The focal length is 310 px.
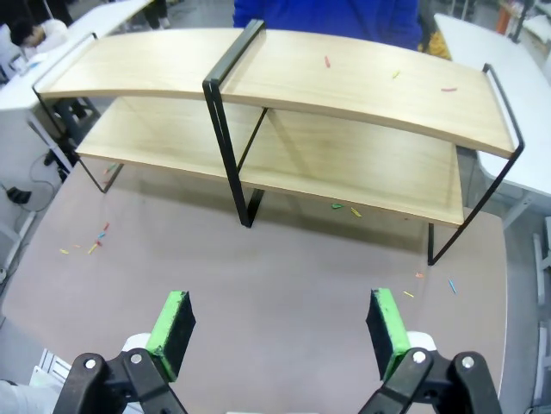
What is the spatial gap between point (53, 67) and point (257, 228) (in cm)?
57.0

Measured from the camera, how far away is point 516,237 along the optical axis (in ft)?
4.70

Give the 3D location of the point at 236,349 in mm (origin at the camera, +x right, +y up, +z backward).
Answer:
(-73, -251, -531)

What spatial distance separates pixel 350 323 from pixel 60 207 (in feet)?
2.61

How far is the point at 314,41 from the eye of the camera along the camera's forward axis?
1.434 ft

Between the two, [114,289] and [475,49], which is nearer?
[114,289]

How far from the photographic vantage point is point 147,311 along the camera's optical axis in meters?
0.57

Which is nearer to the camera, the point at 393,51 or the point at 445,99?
the point at 445,99

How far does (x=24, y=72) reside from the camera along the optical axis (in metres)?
1.27

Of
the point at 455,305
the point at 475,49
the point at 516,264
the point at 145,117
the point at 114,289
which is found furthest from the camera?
the point at 516,264

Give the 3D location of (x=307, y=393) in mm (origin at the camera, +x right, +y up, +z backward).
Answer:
(56, -317, -482)

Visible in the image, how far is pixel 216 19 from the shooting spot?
303.6 cm

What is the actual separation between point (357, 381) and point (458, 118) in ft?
1.49

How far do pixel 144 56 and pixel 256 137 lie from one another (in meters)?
0.26

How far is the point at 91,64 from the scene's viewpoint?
47.4cm

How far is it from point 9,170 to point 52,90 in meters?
2.56

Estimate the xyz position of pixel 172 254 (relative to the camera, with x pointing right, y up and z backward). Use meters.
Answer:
(-0.221, -0.089, -0.636)

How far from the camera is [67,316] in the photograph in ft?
1.85

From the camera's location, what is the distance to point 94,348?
53.0 cm

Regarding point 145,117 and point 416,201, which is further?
point 145,117

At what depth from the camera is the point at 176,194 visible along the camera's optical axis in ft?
2.36

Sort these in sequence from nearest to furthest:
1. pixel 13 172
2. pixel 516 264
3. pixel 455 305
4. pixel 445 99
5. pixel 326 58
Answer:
pixel 445 99, pixel 326 58, pixel 455 305, pixel 516 264, pixel 13 172

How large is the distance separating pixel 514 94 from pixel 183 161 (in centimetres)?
123.4
